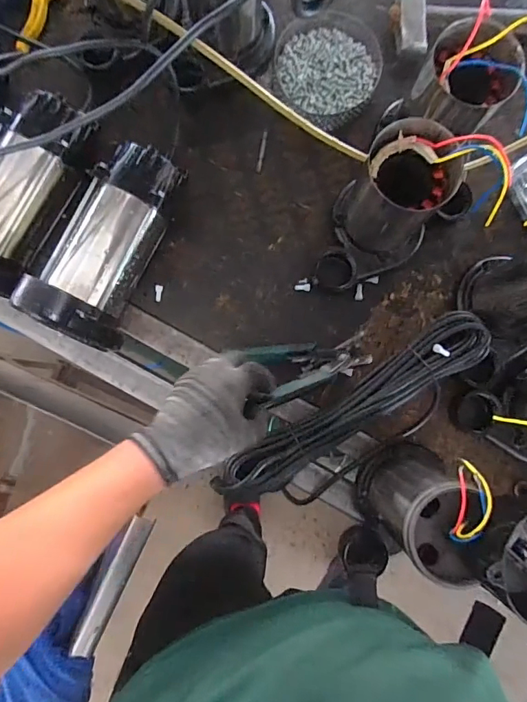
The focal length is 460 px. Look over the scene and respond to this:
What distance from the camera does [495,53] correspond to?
482 millimetres

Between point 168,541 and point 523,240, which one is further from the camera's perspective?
point 168,541

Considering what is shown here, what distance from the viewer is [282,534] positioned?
1.39m

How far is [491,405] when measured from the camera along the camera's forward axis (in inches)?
22.74

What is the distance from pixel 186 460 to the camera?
43.0cm

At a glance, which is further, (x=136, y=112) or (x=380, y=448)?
(x=136, y=112)

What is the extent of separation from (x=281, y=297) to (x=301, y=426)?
17.2 centimetres

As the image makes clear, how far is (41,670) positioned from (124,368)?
0.33 meters

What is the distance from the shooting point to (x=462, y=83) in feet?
1.65

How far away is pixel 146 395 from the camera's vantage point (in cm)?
59.3

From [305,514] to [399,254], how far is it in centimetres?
100.8

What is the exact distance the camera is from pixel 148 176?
0.52 metres

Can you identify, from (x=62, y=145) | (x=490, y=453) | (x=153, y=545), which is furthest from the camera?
(x=153, y=545)

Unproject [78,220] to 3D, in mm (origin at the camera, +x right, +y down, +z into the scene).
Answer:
(-211, -149, 521)

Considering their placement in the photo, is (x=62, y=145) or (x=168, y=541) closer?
(x=62, y=145)

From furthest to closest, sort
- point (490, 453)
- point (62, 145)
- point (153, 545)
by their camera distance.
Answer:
point (153, 545) > point (490, 453) > point (62, 145)

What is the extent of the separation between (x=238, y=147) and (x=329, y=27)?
0.20 m

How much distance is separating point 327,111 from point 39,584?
61.0 cm

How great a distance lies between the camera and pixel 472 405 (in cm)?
58.4

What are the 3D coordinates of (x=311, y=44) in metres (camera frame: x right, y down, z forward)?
(0.063, -0.406, 0.605)

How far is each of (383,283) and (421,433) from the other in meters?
0.20

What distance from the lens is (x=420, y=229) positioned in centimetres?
57.2

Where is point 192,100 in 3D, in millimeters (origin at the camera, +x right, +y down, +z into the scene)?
(-91, -324, 589)
